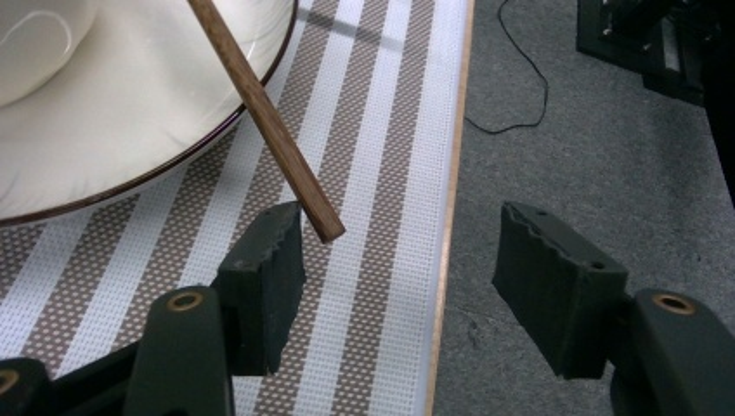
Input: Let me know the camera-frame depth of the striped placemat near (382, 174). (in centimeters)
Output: Roughly 14.8 cm.
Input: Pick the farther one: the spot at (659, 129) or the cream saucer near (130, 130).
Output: The spot at (659, 129).
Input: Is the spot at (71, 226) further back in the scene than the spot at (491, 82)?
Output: Nope.
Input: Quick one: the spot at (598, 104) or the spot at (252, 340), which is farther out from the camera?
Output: The spot at (598, 104).
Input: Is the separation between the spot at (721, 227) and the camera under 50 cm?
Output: Nope.
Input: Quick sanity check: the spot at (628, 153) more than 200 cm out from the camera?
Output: Nope.
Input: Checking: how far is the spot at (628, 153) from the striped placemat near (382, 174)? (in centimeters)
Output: Roughly 115.5 cm.
